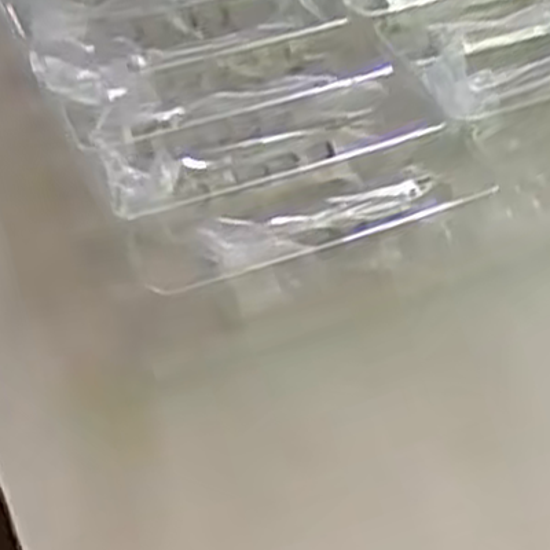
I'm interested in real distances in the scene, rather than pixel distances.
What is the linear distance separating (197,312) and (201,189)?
6.5 cm

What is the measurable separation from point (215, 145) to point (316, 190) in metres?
0.05

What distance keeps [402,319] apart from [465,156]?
101mm

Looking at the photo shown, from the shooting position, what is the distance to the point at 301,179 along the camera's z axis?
0.50m

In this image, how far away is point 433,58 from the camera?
20.77 inches

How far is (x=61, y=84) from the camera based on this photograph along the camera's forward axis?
0.54 meters

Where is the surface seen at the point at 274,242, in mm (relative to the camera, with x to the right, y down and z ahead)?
(0, -13, 451)

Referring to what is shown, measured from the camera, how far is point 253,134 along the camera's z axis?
1.689 feet

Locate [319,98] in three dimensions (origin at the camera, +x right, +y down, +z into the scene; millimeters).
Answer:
(22, -85, 524)

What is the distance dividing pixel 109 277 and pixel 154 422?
0.282 feet

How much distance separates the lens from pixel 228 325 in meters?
0.45

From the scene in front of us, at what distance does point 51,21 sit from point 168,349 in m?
0.23

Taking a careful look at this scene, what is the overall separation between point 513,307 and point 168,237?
15.8 cm

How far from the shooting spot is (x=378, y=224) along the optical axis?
459 mm

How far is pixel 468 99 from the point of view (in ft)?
1.66

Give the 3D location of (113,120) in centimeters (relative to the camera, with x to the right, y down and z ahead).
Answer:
(-7.4, -7.1, 51.4)

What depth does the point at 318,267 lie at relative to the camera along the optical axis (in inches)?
17.93

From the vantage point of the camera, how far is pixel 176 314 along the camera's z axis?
0.45 m
